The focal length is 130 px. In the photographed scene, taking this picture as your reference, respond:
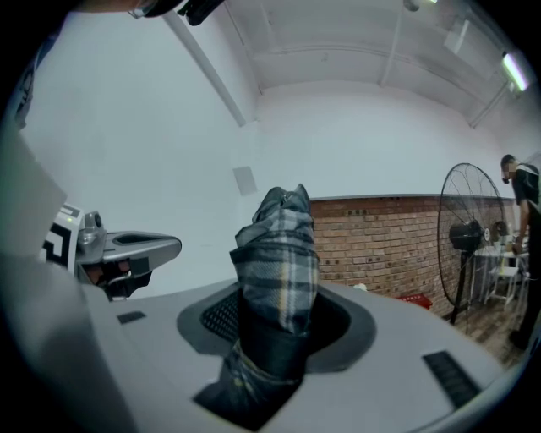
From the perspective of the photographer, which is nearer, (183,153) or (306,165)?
(183,153)

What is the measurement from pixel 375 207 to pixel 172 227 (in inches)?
56.55

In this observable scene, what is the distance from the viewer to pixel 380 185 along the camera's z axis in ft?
2.764

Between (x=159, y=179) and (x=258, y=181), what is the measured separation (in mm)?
740

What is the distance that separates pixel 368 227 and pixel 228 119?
148.7cm

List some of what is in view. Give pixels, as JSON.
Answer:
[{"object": "folded plaid umbrella", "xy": [279, 254]}]

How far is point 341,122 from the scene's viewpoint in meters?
1.021

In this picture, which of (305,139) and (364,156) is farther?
(305,139)

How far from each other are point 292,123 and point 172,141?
45.10 inches

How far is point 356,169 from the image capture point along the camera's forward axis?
2.988 ft

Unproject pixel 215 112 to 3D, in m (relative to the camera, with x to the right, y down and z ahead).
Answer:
(-0.407, -0.720, 0.702)

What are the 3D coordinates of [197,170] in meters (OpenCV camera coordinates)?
(-0.406, -0.243, 0.601)

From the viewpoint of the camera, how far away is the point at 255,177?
3.277ft

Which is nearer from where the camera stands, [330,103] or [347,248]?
[347,248]

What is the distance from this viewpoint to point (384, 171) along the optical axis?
849 mm

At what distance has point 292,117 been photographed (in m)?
1.155

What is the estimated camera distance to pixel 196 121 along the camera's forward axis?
55.9cm

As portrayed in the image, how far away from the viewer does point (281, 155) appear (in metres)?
1.084
